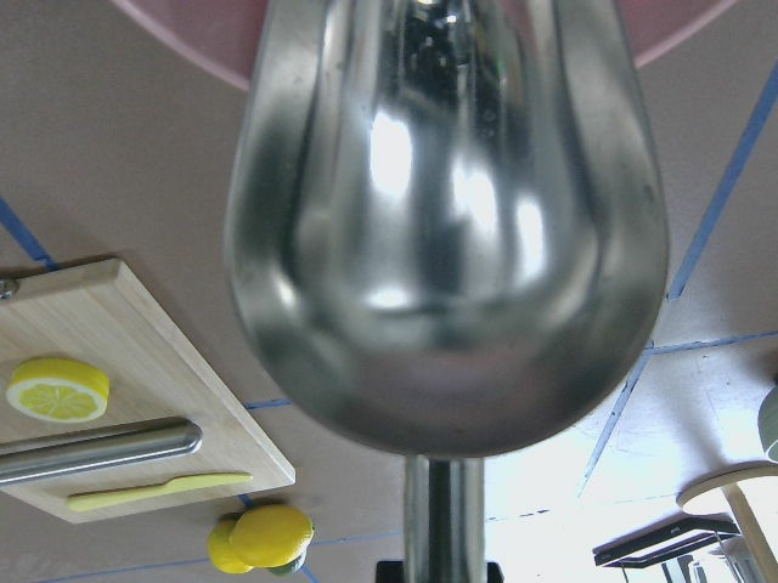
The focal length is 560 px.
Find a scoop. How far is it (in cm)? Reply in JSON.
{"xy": [446, 230], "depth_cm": 9.5}
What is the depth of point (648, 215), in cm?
10.9
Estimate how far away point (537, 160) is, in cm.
10.2
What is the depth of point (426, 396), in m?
0.10
